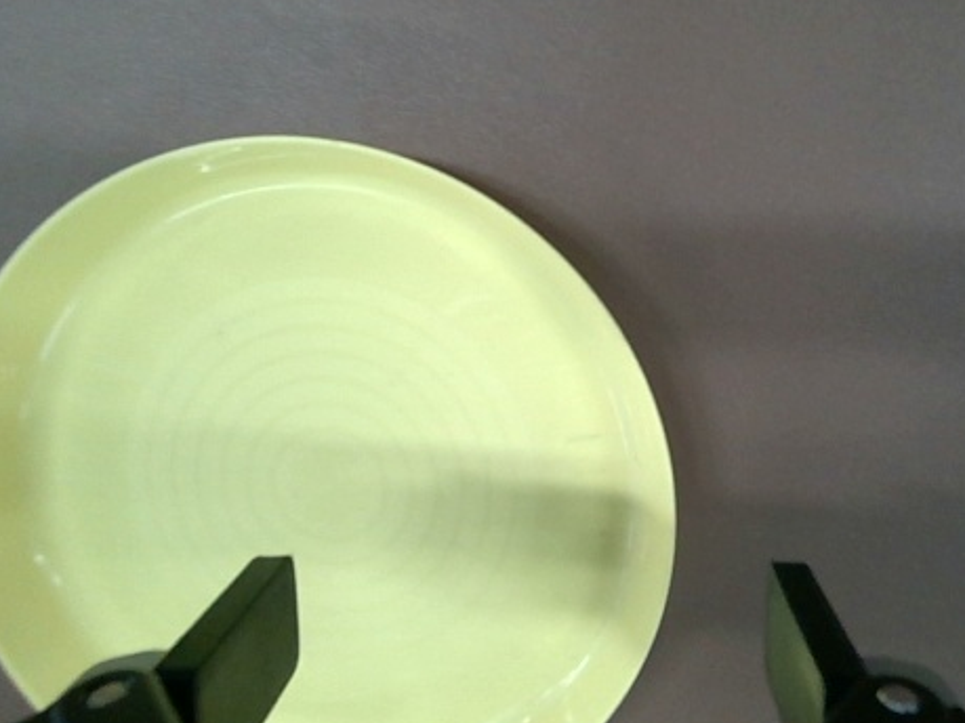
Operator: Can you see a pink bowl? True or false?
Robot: false
